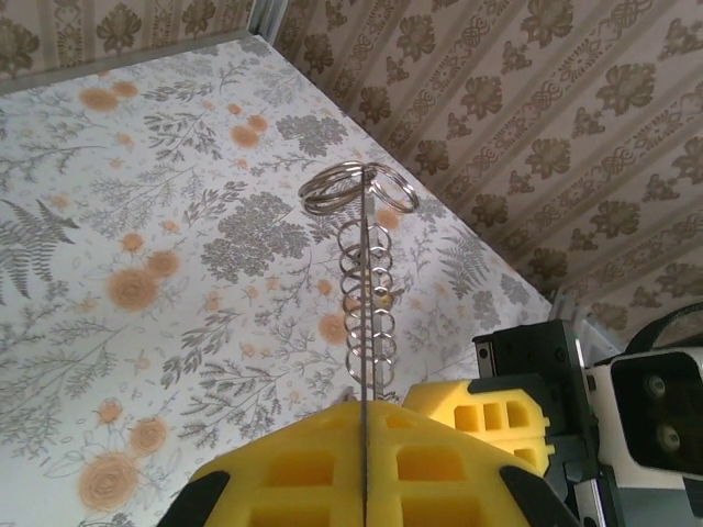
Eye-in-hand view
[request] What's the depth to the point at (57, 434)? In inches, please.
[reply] 13.3 inches
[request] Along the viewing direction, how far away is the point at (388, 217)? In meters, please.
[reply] 0.660 meters
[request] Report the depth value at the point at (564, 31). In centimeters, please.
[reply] 57.0 centimeters
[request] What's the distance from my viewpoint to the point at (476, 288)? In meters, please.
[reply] 0.668 meters
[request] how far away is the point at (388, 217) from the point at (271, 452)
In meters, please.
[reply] 0.602 meters
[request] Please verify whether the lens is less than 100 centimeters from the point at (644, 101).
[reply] yes
